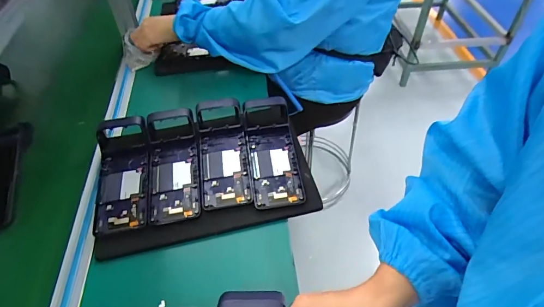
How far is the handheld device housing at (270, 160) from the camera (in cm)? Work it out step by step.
Endpoints: (266, 98), (280, 207)
Physical size ≈ 18.5 cm
Size in the image = √((280 - 266)² + (207 - 98)²) = 110 px
Focal length ≈ 360 px
Distance from the camera = focal length × physical size / size in the image = 360 × 18.5 / 110 = 60.5 cm
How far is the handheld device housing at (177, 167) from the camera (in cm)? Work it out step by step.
Endpoints: (173, 109), (175, 221)
Physical size ≈ 18.8 cm
Size in the image = √((175 - 173)² + (221 - 109)²) = 112 px
Distance from the camera = focal length × physical size / size in the image = 360 × 18.8 / 112 = 60.4 cm
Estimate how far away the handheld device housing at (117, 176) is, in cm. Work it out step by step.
Endpoints: (123, 118), (119, 231)
Physical size ≈ 18.8 cm
Size in the image = √((123 - 119)² + (231 - 118)²) = 113 px
Distance from the camera = focal length × physical size / size in the image = 360 × 18.8 / 113 = 59.9 cm
